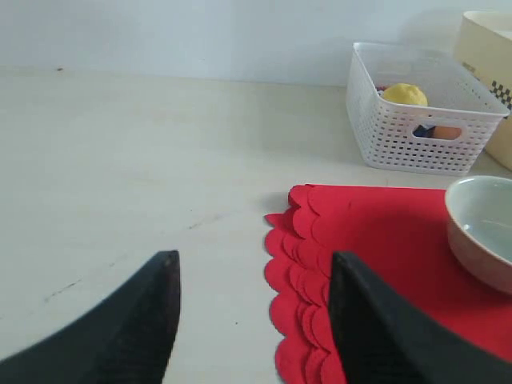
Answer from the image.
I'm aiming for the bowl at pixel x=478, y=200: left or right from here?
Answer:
right
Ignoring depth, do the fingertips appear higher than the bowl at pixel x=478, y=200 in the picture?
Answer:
no
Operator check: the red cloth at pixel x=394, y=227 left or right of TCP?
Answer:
right
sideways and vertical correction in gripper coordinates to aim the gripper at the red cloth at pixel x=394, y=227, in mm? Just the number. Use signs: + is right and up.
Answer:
[136, -114]
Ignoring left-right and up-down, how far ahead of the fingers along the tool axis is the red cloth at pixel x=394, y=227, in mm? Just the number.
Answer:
247
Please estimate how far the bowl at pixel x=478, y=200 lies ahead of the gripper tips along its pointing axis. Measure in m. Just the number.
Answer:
0.251
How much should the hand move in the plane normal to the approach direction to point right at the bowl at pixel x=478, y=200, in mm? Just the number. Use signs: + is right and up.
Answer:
[215, -87]
